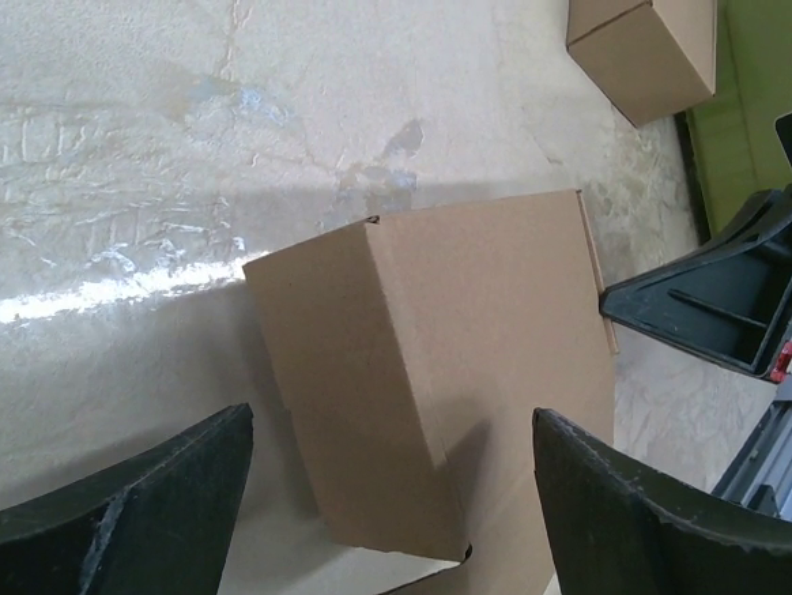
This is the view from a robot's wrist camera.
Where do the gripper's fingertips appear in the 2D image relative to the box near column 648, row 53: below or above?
Below.

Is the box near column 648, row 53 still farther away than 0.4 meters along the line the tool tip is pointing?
No.

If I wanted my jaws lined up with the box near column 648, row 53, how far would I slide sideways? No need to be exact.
Right by 0.17 meters.

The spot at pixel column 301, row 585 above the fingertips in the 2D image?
No.

